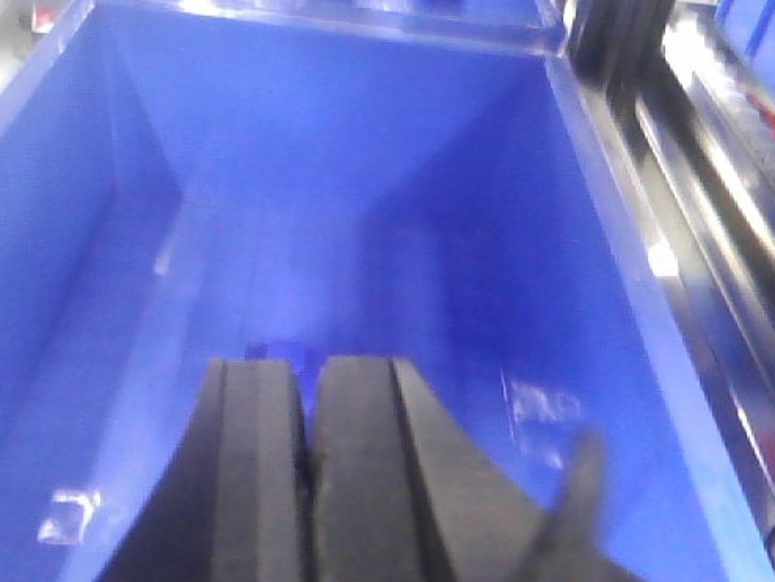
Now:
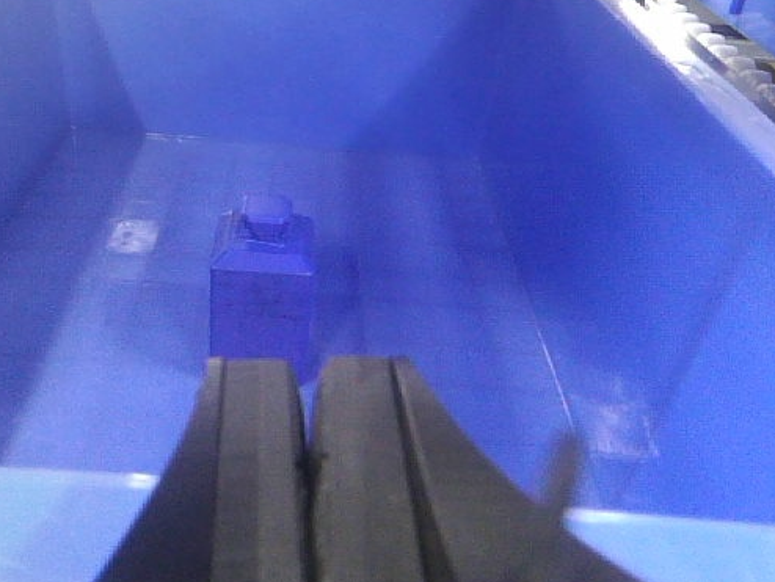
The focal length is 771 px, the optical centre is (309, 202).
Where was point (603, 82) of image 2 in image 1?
[570, 251]
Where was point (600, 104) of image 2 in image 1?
[566, 268]
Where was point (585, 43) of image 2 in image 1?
[562, 203]
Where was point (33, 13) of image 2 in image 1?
[89, 114]
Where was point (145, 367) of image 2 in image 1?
hidden
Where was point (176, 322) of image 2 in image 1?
hidden
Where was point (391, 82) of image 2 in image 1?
[402, 168]
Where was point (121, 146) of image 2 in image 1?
[161, 213]
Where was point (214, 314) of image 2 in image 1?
hidden
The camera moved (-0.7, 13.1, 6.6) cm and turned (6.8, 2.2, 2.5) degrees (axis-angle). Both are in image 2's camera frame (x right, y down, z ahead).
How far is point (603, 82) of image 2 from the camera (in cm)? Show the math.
Match in image 1: (570, 251)
Lens distortion: small
Corrected for the turn = (570, 251) rotated by (-6.8, -2.2, -2.5) degrees = (545, 332)
Shift in y = 332 - 82 = 250 px
Pixels from centre = 332 - 202 = 130 px
Depth = (focal length * move down - pixels from centre * move ahead) / shift = (771 * 13.1 - 130 * 6.6) / 250 = (10100.1 - 858) / 250 = 9242.1 / 250 = 37.0 cm
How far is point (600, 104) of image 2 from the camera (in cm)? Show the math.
Match in image 1: (566, 268)
Lens distortion: small
Corrected for the turn = (566, 268) rotated by (-6.8, -2.2, -2.5) degrees = (542, 349)
Shift in y = 349 - 104 = 245 px
Pixels from centre = 349 - 202 = 147 px
Depth = (focal length * move down - pixels from centre * move ahead) / shift = (771 * 13.1 - 147 * 6.6) / 245 = (10100.1 - 970.2) / 245 = 9129.9 / 245 = 37.3 cm
